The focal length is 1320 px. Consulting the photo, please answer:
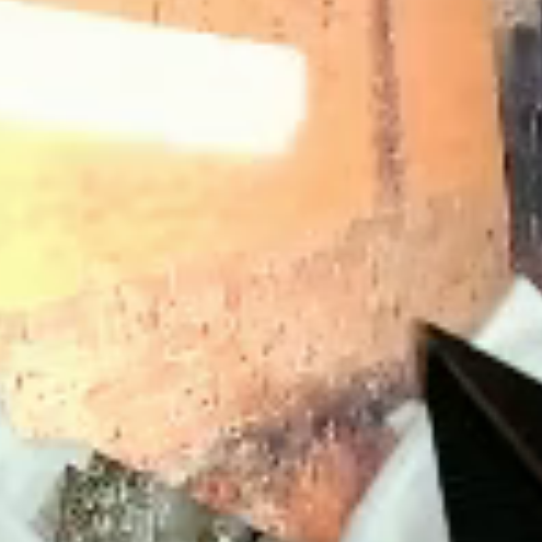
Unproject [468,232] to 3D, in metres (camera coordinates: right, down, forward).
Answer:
(0.079, -0.016, 0.541)

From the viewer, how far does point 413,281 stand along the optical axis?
524 millimetres

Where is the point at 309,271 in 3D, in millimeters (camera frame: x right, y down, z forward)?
(14, 0, 504)

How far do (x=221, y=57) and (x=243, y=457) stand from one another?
146 millimetres

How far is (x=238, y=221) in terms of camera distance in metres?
0.491

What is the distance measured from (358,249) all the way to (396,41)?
87 millimetres

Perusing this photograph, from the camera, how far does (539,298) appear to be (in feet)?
1.804

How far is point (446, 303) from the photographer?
53.1 cm

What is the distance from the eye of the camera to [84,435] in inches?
17.50

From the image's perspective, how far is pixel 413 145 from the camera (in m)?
0.536

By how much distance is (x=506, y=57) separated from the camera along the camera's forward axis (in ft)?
1.855

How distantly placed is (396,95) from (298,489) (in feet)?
0.526

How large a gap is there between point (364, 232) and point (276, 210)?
1.53 inches

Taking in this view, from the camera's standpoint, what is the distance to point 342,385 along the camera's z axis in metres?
0.503

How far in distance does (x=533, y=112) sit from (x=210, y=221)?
16.5 cm

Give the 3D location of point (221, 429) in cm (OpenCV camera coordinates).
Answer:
(-1.8, 5.7, 47.5)

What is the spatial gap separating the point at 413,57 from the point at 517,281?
3.97 inches

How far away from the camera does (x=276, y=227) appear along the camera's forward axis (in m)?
0.501
